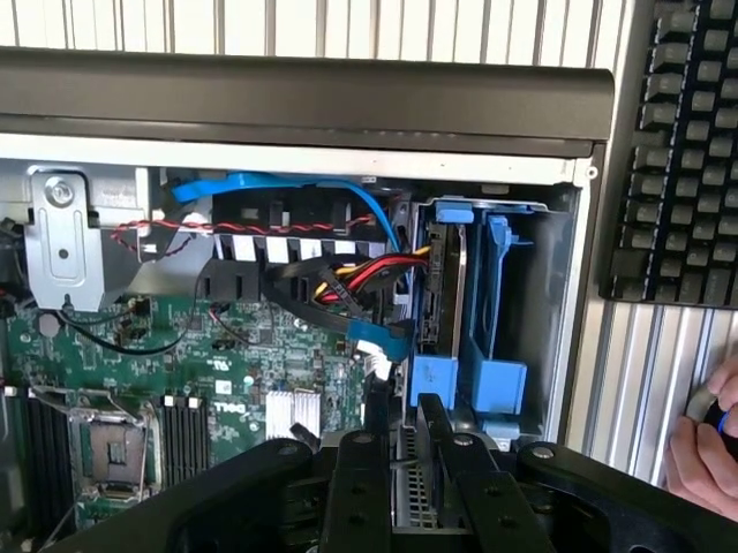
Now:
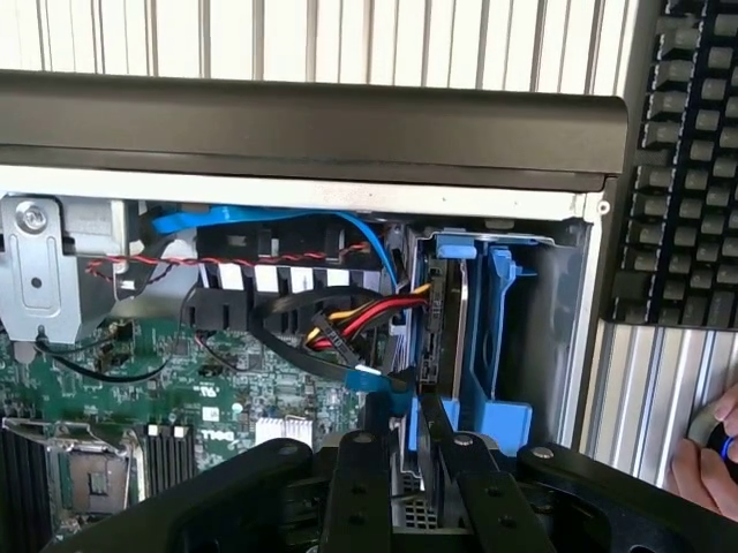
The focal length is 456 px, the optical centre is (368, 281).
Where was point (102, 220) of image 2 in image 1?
[124, 194]
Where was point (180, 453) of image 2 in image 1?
[194, 424]
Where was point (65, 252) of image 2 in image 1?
[90, 225]
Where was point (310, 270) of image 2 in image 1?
[319, 241]
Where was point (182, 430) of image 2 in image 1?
[196, 401]
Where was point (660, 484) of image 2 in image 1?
[659, 462]
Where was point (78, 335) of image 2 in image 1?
[102, 304]
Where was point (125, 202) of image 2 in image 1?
[148, 169]
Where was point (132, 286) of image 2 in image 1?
[154, 249]
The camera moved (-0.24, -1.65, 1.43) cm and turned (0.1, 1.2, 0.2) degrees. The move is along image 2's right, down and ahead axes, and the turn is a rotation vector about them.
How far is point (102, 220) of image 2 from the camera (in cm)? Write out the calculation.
Same point in image 1: (124, 194)
Lens distortion: small
Corrected for the turn = (124, 194) rotated by (-0.1, -1.2, -0.2) degrees = (111, 195)
Disparity in y = 195 - 220 = -25 px
Pixels from centre = 195 - 281 = -86 px
Depth = (focal length · move down - pixels from centre · move ahead) / disparity = (456 · (-1.65) - (-86) · 1.43) / (-25) = (-752.4 - (-122.98)) / (-25) = -629.42 / (-25) = 25.2 cm
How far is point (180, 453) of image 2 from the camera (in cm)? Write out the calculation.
Same point in image 1: (194, 424)
Lens distortion: small
Corrected for the turn = (194, 424) rotated by (-0.1, -1.2, -0.2) degrees = (183, 427)
Disparity in y = 427 - 453 = -26 px
Pixels from centre = 427 - 281 = 146 px
Depth = (focal length · move down - pixels from centre · move ahead) / disparity = (456 · (-1.65) - 146 · 1.43) / (-26) = (-752.4 - 208.78) / (-26) = -961.18 / (-26) = 37.0 cm
